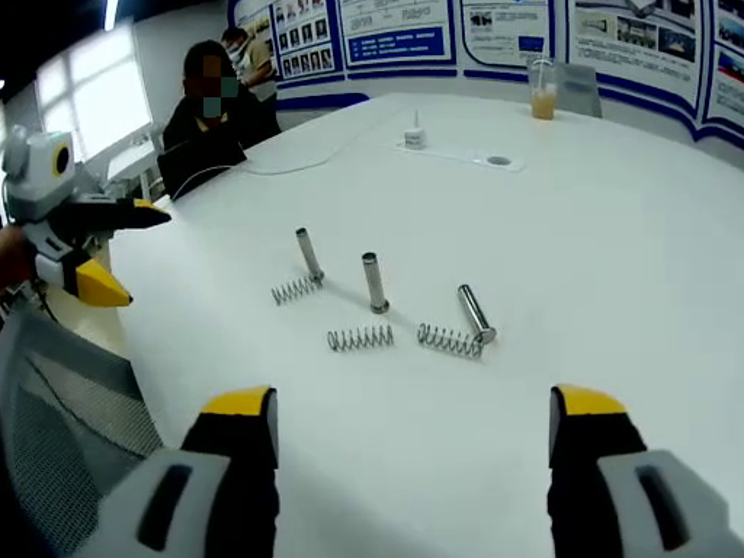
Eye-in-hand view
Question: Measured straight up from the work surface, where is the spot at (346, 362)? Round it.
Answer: Its height is 0 centimetres.

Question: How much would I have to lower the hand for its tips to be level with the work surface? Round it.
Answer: The tips are 8 centimetres up.

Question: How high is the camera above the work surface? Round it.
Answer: It's 20 centimetres up.

